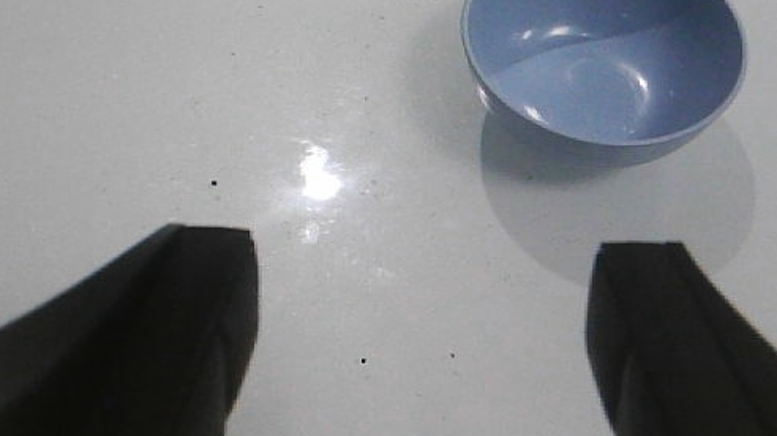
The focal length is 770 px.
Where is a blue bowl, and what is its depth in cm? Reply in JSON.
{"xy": [608, 56], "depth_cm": 42.8}
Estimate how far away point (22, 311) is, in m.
0.343
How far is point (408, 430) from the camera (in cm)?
31.4
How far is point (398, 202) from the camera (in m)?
0.376
